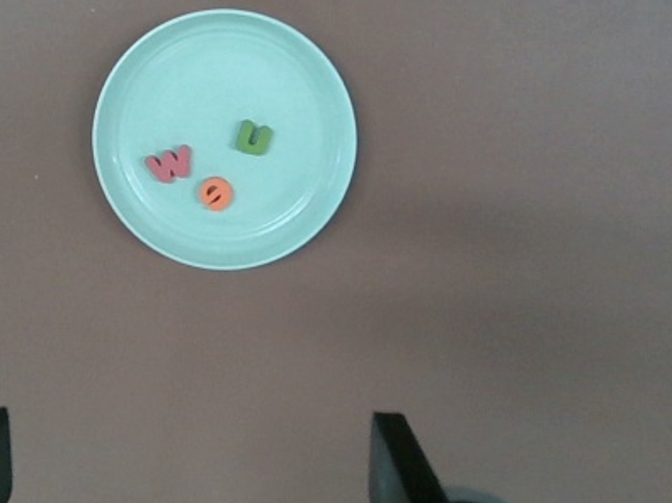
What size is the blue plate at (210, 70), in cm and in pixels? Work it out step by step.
True size ≈ 19.8 cm
Edge pixels: (131, 46), (317, 231)
Size in the image = √((317 - 131)² + (231 - 46)²) = 262 px
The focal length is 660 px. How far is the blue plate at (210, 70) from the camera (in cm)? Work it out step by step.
Distance from the camera = focal length × true size / size in the image = 660 × 19.8 / 262 = 49.9 cm
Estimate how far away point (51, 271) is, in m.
0.549
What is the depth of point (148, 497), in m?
0.598
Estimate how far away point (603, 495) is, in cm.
58.7
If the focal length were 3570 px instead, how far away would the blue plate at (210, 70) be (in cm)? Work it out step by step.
Distance from the camera = focal length × true size / size in the image = 3570 × 19.8 / 262 = 269.8 cm
